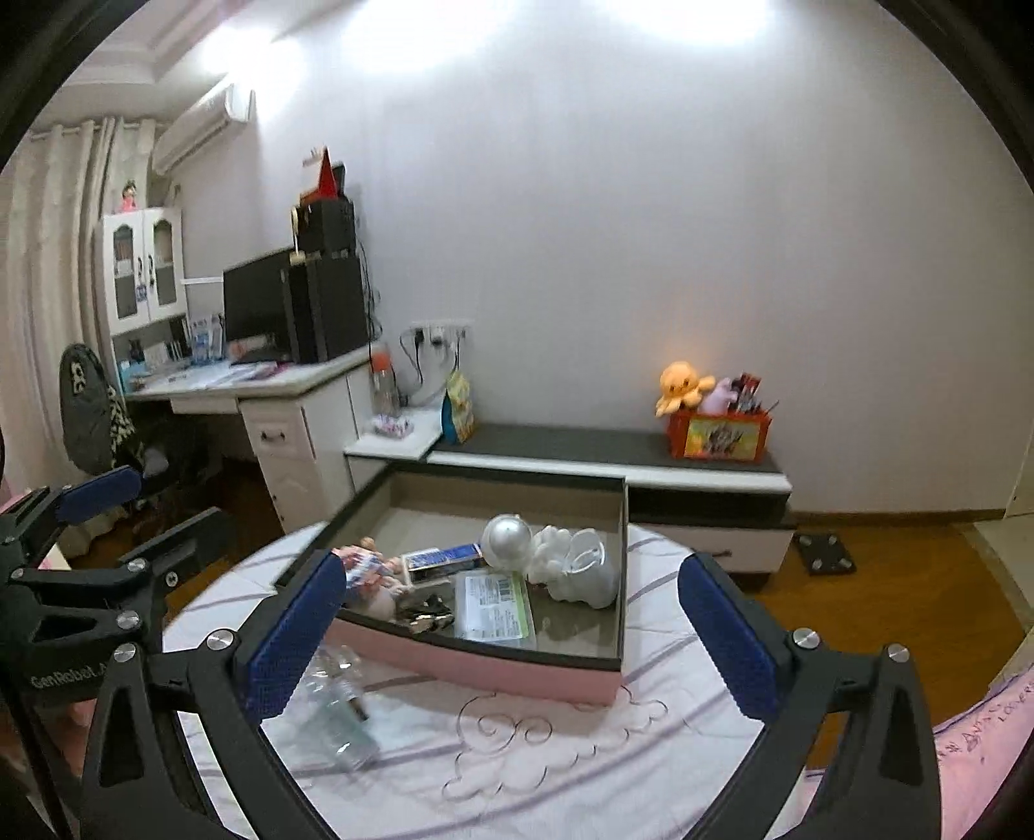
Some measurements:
**Sliding the red toy crate near (695, 435) straight sideways out of the frame, which way is the longer trip, right or left?**
left

**If you cut the photo in half but wanted to keep the red toy crate near (695, 435), which half would you throw away, right or left?**
left

